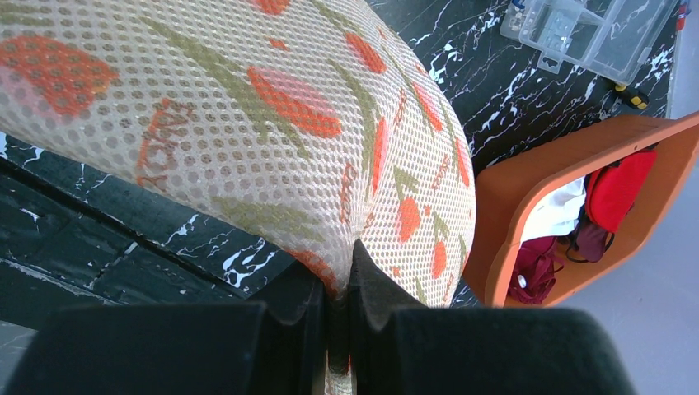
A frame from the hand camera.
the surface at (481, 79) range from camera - 40.8cm
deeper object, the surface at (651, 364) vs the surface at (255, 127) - The surface at (651, 364)
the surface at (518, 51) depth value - 41.2cm
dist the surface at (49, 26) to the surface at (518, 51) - 44.9cm
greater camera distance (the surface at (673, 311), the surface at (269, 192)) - The surface at (673, 311)
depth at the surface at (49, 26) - 8.3cm
